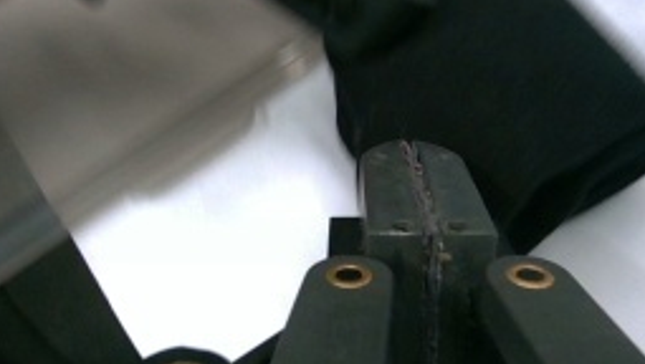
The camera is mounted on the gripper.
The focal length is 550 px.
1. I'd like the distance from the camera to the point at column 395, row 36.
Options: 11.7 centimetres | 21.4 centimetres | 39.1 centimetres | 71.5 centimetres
11.7 centimetres
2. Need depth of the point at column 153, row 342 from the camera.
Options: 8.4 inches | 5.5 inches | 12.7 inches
5.5 inches
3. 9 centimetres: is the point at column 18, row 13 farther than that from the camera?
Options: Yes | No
Yes
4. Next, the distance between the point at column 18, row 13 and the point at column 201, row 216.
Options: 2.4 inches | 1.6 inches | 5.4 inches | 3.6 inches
5.4 inches
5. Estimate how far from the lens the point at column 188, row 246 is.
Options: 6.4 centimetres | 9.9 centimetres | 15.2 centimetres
15.2 centimetres
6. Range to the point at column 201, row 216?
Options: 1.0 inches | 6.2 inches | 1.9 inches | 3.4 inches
6.2 inches
